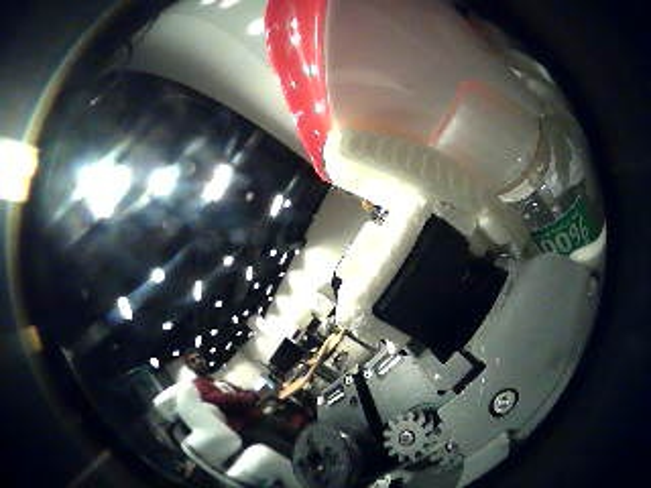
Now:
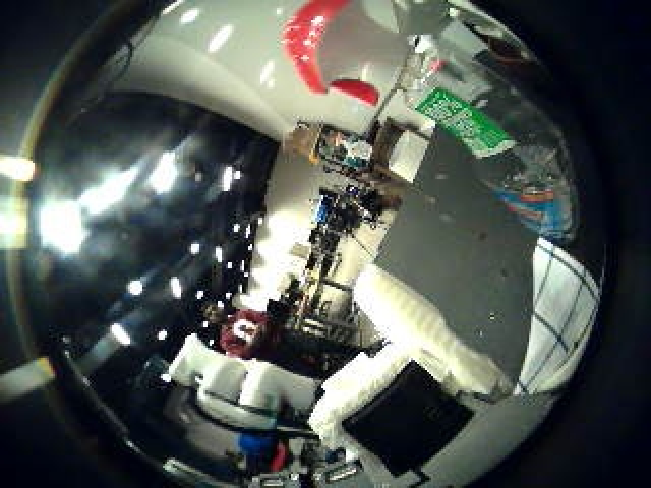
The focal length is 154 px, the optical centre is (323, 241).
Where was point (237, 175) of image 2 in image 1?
[286, 204]
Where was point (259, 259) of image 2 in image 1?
[286, 287]
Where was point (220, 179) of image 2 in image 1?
[269, 204]
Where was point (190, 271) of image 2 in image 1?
[216, 279]
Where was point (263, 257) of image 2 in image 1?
[291, 287]
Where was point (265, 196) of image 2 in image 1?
[308, 228]
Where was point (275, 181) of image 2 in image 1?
[321, 216]
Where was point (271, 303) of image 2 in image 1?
[286, 343]
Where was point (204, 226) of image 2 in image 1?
[242, 243]
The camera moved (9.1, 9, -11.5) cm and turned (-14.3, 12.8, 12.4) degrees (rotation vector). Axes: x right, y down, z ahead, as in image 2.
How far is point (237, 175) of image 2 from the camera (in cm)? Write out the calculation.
Match in image 1: (286, 204)
Lens distortion: too large to triangulate
Depth ~ 404.4 cm
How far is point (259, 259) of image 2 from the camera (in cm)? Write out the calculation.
Match in image 1: (286, 287)
Lens distortion: small
With the camera's turn undone = (286, 287) rotated by (14.3, -12.8, -12.4) degrees = (257, 260)
Shift in x = 257 - 259 = -2 px, too small to triangulate
Depth ~ 631.6 cm
